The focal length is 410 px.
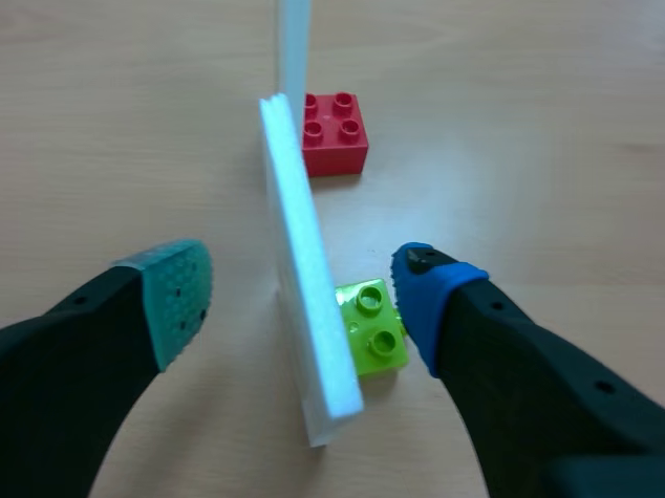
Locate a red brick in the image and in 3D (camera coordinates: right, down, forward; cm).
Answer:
(334, 132), at (0.1, -5.1, 18.1)

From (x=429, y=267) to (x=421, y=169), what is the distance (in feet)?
0.34

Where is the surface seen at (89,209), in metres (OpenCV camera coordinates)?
(-0.109, -0.018, 0.185)

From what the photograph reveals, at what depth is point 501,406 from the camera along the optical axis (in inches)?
3.44

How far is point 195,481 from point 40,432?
0.08 m

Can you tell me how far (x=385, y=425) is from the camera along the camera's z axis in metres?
0.15

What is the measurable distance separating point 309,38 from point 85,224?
16.2 centimetres

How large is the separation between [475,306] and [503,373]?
0.053 feet

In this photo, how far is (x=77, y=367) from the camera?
0.09 metres

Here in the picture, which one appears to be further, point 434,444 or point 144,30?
point 144,30

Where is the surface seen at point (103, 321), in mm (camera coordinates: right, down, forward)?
(-51, 16, 92)

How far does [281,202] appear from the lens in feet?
0.27

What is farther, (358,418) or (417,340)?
(358,418)

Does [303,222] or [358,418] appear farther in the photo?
[358,418]

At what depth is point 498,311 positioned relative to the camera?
93 millimetres

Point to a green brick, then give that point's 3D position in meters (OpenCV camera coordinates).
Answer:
(372, 325), at (0.015, 0.029, 0.154)

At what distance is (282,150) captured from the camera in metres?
0.08

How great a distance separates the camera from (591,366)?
73mm

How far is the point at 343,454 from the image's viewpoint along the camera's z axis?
149 mm
